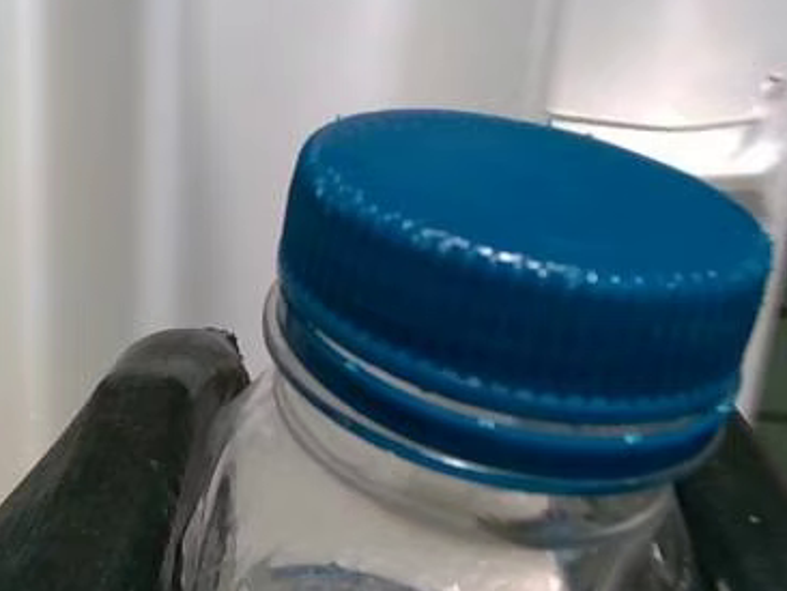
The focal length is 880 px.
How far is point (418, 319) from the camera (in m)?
0.055
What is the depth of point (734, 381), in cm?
5.9
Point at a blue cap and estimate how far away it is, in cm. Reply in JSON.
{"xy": [512, 269], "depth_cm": 5.3}
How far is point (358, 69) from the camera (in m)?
0.321
